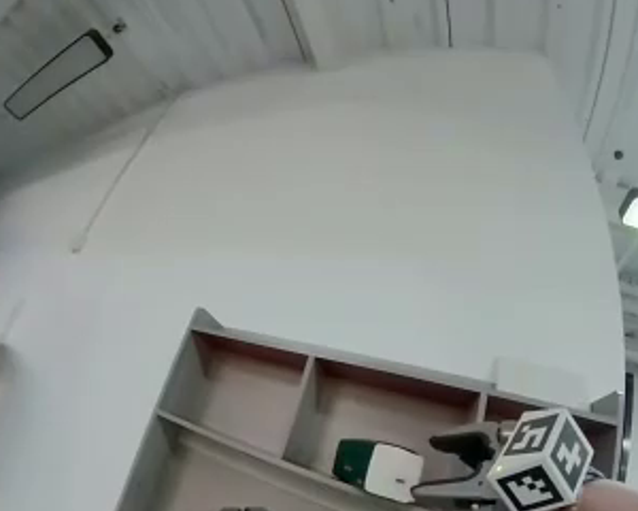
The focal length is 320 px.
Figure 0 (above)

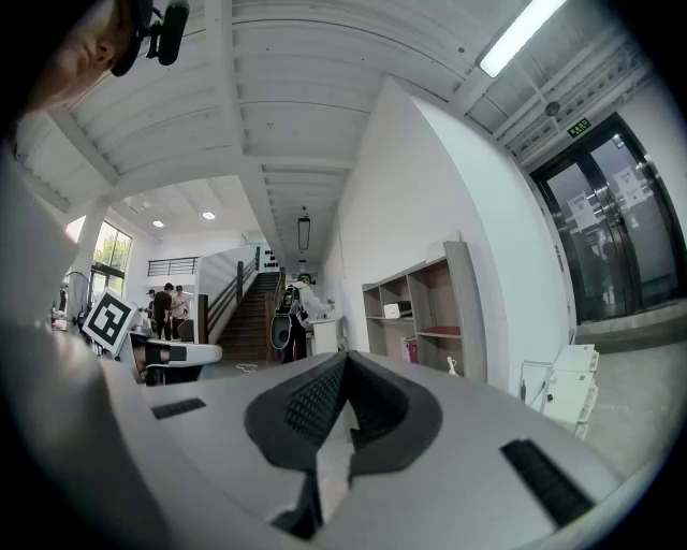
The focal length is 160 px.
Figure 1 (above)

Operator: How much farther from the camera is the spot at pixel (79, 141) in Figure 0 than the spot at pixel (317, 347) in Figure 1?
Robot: 34.0 centimetres
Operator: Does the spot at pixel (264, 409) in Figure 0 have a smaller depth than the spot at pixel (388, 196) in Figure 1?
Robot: yes
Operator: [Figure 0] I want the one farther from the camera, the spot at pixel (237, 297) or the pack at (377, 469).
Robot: the spot at pixel (237, 297)
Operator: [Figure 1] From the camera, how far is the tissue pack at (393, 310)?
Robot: 78.6 centimetres
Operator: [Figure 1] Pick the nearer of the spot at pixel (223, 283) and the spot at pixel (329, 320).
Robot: the spot at pixel (329, 320)
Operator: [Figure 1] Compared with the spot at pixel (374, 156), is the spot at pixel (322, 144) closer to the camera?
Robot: no
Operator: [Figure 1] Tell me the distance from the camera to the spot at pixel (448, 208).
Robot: 61.9 centimetres
